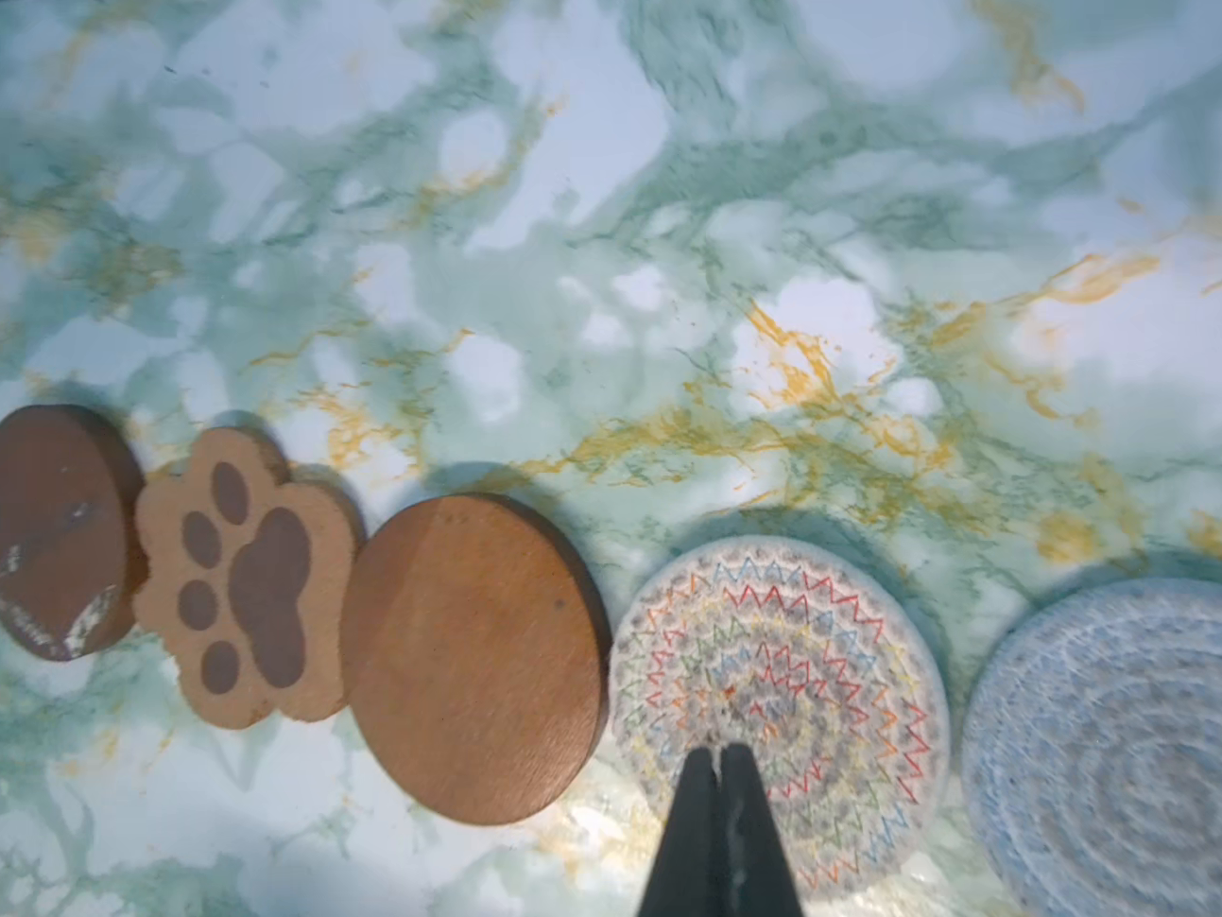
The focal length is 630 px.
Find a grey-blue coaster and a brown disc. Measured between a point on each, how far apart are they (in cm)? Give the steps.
Grey-blue coaster: pixel (1199, 775), depth ~ 16.3 cm
Brown disc: pixel (474, 645), depth ~ 22.1 cm
Gap across the image ~ 20.7 cm
Depth gap = 22.1 - 16.3 = 5.8 cm
Distance = sqrt(gap across the image**2 + depth gap**2) = sqrt(20.7**2 + 5.8**2) = 21.5 cm
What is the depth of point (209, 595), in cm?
26.5
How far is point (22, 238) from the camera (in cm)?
29.4
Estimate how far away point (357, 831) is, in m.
0.252
